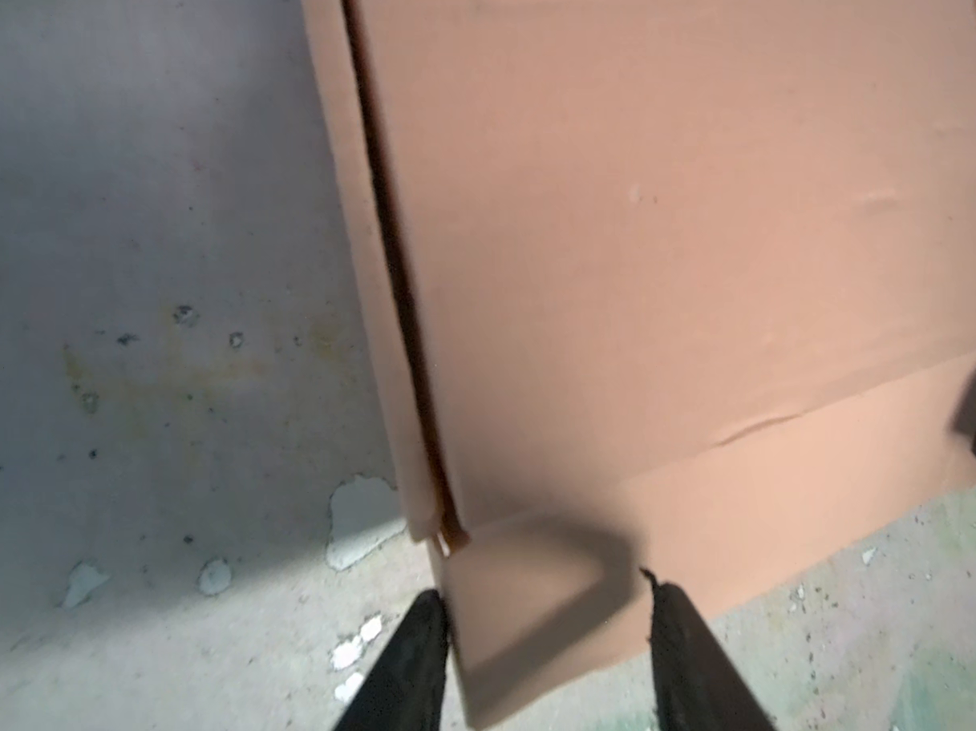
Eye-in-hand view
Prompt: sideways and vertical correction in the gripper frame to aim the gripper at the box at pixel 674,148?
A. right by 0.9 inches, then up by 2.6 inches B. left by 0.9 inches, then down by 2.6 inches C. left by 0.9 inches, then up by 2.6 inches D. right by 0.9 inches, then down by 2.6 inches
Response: A

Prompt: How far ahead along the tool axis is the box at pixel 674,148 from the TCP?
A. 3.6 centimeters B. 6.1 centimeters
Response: A

